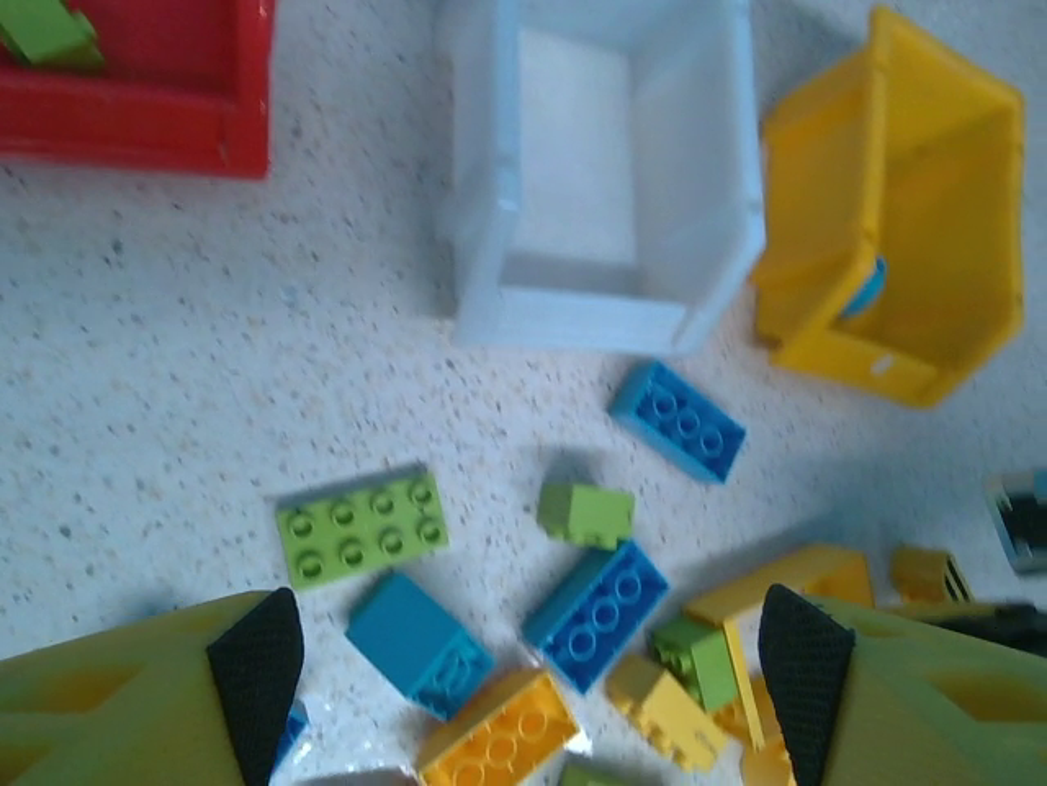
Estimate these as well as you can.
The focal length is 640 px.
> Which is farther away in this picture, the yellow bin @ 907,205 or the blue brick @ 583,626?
The yellow bin is more distant.
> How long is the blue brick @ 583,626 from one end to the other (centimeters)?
close to 6.3cm
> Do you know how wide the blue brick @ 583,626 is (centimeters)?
Best guess: 3.8cm.
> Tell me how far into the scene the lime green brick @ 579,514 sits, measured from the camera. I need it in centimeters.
The depth is 26.8cm.
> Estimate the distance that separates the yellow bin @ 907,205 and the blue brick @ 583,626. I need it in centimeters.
Around 33.7cm, point to point.
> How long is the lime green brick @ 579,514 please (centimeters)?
around 4.2cm
